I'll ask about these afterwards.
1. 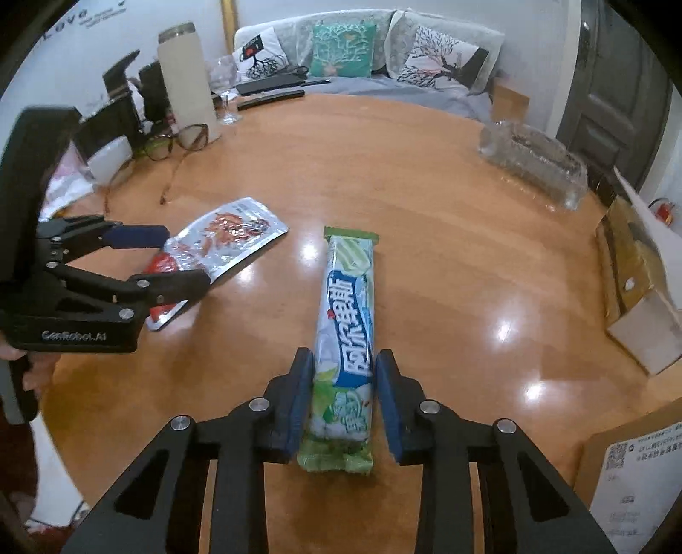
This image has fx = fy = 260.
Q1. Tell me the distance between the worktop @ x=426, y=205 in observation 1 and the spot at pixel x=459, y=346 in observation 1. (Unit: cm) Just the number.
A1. 12.6

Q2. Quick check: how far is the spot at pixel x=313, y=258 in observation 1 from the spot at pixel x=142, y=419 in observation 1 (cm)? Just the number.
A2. 15.1

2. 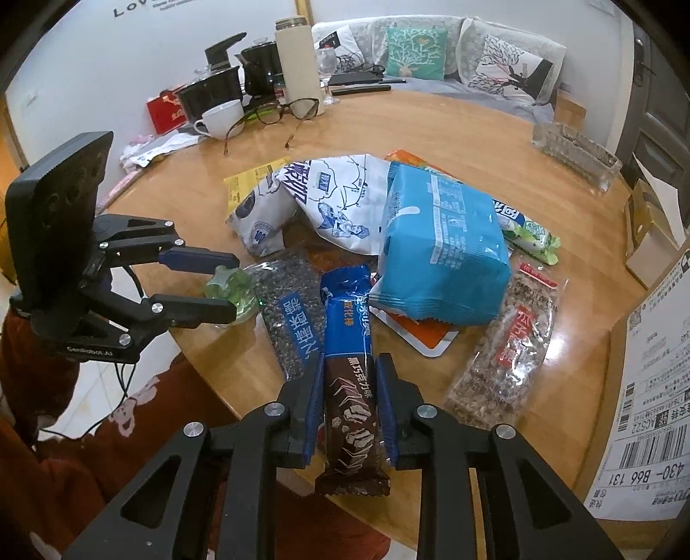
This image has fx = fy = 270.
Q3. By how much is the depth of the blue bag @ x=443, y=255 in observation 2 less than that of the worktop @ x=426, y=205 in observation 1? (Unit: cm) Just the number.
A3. 9.5

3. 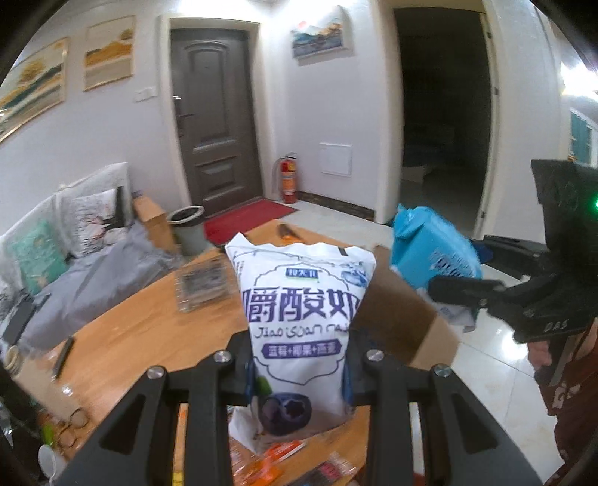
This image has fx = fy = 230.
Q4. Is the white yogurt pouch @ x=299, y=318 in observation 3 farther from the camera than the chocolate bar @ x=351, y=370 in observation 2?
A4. no

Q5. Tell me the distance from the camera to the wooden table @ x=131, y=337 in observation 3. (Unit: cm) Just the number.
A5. 42.3

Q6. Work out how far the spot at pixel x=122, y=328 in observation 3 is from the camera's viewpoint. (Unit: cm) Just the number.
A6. 44.3

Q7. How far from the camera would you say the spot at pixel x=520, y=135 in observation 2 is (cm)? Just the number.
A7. 32.6

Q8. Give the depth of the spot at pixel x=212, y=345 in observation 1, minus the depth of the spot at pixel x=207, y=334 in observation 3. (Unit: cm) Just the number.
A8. -30.9

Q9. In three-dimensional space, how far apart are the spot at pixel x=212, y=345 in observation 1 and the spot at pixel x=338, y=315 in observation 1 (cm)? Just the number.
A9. 7.5

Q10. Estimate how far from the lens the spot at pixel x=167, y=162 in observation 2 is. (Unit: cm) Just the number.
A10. 40.8

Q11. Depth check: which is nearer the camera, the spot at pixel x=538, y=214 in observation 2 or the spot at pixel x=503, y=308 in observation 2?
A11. spot at pixel x=503, y=308 in observation 2

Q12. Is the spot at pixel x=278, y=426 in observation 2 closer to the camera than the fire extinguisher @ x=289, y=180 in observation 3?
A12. yes

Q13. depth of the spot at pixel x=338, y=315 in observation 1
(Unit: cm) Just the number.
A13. 12.9

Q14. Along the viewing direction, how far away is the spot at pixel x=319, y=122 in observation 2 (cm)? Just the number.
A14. 38.2

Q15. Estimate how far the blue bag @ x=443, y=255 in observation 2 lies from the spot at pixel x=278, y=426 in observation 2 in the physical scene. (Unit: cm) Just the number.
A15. 9.3

